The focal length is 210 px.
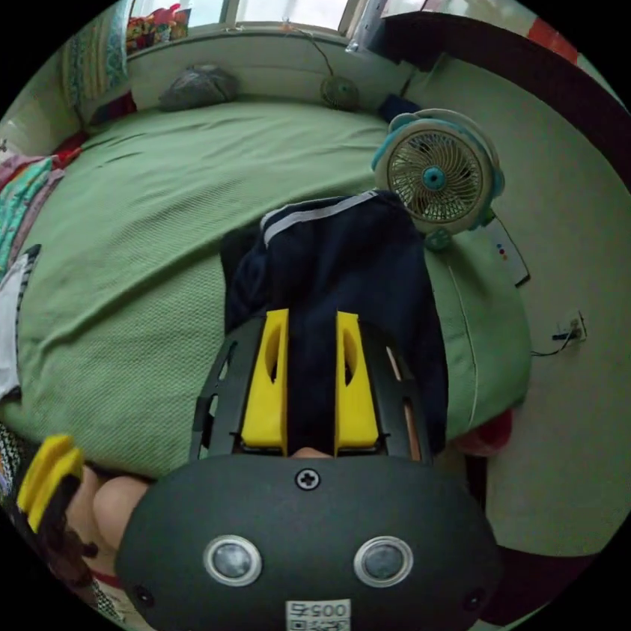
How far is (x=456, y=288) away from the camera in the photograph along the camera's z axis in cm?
42.1

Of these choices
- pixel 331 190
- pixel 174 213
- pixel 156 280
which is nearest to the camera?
pixel 156 280

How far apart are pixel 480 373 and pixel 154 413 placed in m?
0.607

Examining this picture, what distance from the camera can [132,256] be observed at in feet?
1.000

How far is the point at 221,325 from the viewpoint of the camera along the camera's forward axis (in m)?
0.293

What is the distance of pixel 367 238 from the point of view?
0.794ft

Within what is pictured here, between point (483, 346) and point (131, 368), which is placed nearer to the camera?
point (131, 368)

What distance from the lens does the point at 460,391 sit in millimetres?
338

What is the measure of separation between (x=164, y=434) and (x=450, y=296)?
587 millimetres

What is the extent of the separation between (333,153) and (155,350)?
70.7cm

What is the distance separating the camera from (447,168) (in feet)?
1.031

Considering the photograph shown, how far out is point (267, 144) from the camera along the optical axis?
521 millimetres

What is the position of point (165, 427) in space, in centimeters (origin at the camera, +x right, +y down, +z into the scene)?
(-21.4, 15.8, 22.7)

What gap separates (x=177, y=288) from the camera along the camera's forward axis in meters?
0.301

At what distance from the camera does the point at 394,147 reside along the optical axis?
0.348 m

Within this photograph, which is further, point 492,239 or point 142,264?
point 492,239

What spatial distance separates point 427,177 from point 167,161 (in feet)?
2.273

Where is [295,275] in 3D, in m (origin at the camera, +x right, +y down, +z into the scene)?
(-0.020, -0.041, 0.206)

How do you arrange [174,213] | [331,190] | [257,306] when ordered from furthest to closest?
[331,190]
[174,213]
[257,306]

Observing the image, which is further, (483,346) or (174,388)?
(483,346)

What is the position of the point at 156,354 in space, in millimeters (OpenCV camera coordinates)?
(-245, 58, 263)

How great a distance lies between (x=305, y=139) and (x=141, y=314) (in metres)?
0.716

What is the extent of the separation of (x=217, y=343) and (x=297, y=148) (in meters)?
0.623
